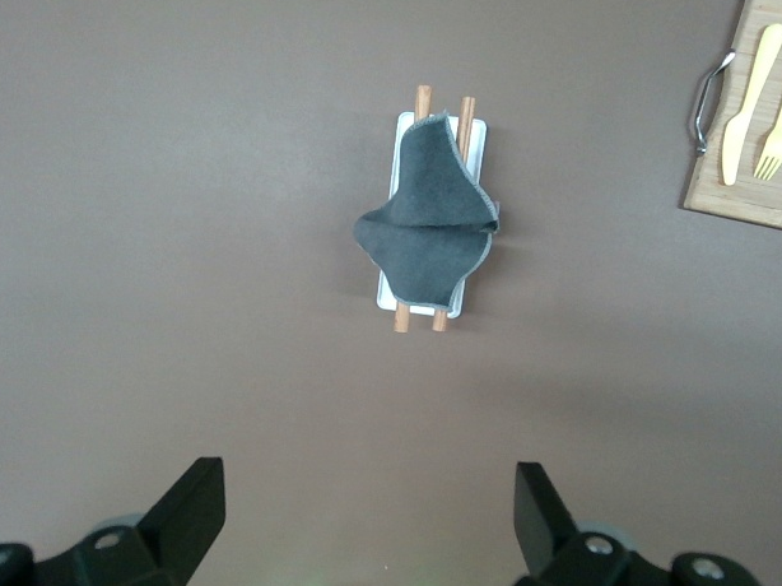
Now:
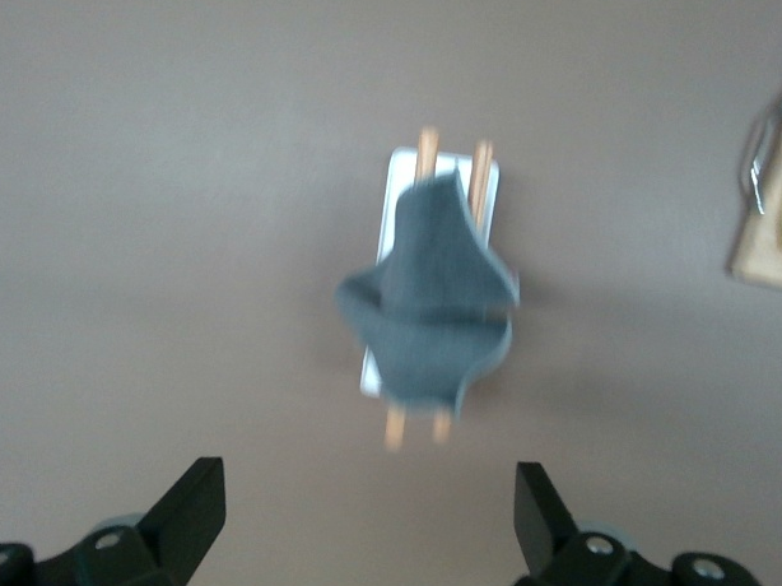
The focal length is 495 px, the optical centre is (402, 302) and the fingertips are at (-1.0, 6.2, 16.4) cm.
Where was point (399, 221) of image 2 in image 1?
[402, 156]
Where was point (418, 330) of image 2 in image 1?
[417, 238]
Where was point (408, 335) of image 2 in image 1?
[410, 242]
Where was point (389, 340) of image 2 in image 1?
[394, 249]
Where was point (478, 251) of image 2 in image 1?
[463, 175]
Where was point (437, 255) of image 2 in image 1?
[431, 178]
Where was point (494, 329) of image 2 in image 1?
[478, 239]
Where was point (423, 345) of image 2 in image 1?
[422, 249]
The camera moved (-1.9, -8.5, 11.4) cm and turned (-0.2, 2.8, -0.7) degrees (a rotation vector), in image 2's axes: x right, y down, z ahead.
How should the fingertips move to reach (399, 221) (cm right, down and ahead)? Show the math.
Match in image 1: (402, 156)
Lens distortion: small
With the camera's turn undone = (402, 156) rotated by (0.2, -2.8, 0.7) degrees = (380, 154)
Shift in y = 154 - 221 = -67 px
Pixels from centre = 154 - 302 = -148 px
Depth = (focal length * move down - pixels from centre * move ahead) / shift = (495 * (-8.5) - (-148) * 11.4) / (-67) = (-4207.5 - (-1687.2)) / (-67) = -2520.3 / (-67) = 37.6 cm
Right of the camera = (x - centre x) * depth / focal length = (399 - 402) * 37.6 / 495 = -0.2 cm
Down from the camera = (y - centre y) * depth / focal length = (221 - 302) * 37.6 / 495 = -6.2 cm
Offset = (right, down, depth) - fingertips = (-0.2, -6.2, 37.6) - (-1.0, 6.2, 16.4) = (0.8, -12.4, 21.2) cm
Would closing now pinch that exact spot? no
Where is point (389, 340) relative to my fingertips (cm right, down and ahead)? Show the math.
Match in image 1: (394, 249)
Lens distortion: small
With the camera's turn undone = (394, 249) rotated by (0.2, -2.8, 0.7) degrees = (370, 247)
Shift in y = 247 - 340 = -93 px
Pixels from centre = 247 - 302 = -55 px
Depth = (focal length * move down - pixels from centre * move ahead) / shift = (495 * (-8.5) - (-55) * 11.4) / (-93) = (-4207.5 - (-627)) / (-93) = -3580.5 / (-93) = 38.5 cm
Right of the camera = (x - centre x) * depth / focal length = (389 - 402) * 38.5 / 495 = -1.0 cm
Down from the camera = (y - centre y) * depth / focal length = (340 - 302) * 38.5 / 495 = 3.0 cm
Offset = (right, down, depth) - fingertips = (-1.0, 3.0, 38.5) - (-1.0, 6.2, 16.4) = (0.0, -3.2, 22.1) cm
Would closing now pinch that exact spot? no
